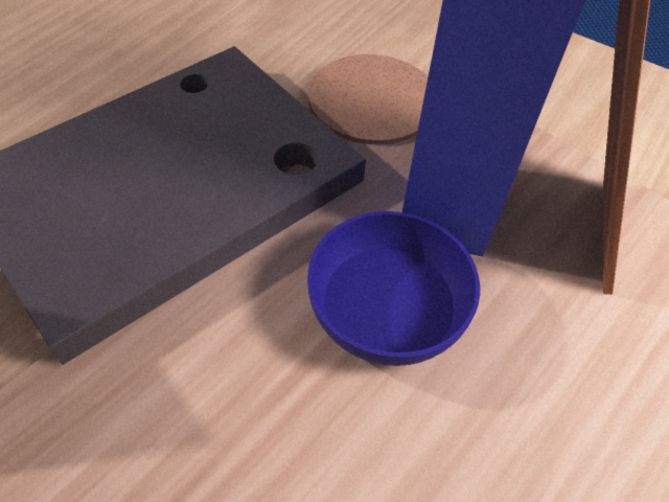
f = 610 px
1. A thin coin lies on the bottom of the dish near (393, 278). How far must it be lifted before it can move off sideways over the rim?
1 inch
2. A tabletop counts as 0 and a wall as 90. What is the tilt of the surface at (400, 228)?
77 deg
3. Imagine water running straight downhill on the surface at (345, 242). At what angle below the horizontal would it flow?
72 deg
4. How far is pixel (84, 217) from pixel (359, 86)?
8 inches
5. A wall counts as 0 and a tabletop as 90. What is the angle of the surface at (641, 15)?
0 deg
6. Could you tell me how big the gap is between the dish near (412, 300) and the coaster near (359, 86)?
3 inches
